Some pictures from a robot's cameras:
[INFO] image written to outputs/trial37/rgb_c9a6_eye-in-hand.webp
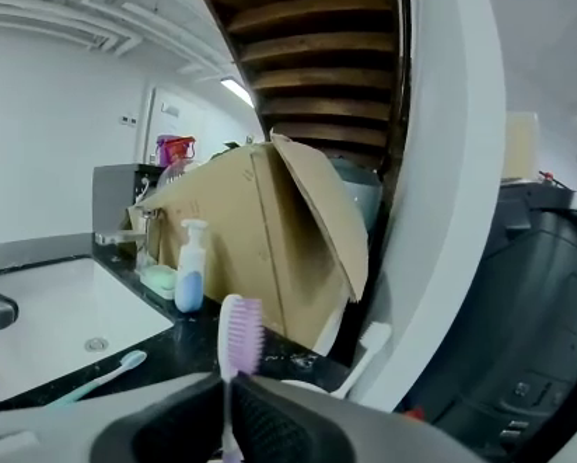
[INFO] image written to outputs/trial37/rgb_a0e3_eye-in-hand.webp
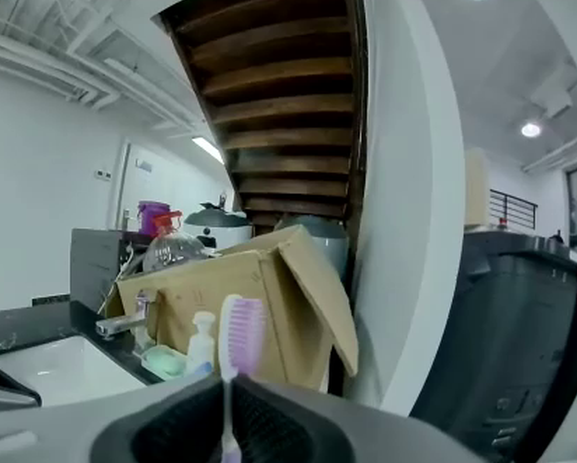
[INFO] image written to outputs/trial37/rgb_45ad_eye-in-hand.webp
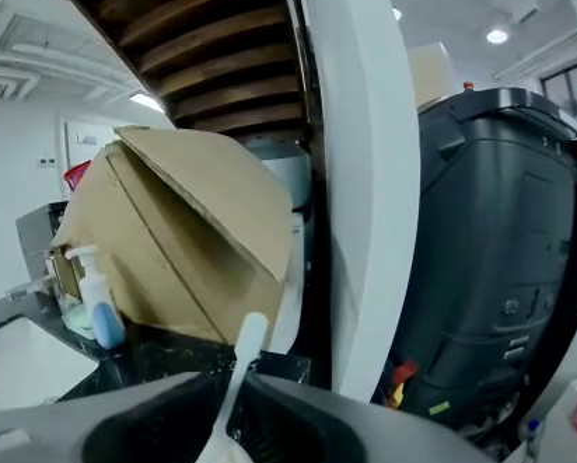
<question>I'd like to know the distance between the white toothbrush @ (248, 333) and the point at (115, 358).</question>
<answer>0.29 metres</answer>
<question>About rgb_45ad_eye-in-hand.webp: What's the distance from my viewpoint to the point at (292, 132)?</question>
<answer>2.04 metres</answer>
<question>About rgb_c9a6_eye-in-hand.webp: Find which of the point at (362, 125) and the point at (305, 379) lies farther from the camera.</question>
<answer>the point at (362, 125)</answer>
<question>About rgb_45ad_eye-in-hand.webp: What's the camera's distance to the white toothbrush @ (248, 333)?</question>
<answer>0.10 metres</answer>
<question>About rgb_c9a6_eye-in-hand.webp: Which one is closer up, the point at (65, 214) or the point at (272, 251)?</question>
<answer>the point at (272, 251)</answer>
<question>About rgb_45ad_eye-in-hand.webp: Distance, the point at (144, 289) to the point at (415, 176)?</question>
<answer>0.52 metres</answer>
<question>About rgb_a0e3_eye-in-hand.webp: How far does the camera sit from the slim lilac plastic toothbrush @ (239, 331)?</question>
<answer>0.09 metres</answer>
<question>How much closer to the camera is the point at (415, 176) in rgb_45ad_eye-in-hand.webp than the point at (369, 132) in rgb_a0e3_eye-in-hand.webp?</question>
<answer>1.66 metres</answer>
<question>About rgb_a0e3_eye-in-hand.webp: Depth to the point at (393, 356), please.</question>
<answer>0.55 metres</answer>
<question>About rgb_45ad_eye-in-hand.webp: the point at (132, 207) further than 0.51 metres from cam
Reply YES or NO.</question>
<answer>NO</answer>
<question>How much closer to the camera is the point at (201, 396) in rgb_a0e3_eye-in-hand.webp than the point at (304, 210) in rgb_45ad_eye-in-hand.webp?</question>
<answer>1.22 metres</answer>
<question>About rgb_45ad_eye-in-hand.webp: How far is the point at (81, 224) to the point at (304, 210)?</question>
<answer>1.13 metres</answer>
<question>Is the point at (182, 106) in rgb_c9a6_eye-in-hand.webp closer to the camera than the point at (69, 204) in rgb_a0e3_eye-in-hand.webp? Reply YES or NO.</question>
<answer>NO</answer>
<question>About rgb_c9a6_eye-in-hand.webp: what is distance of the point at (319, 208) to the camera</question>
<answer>0.29 metres</answer>
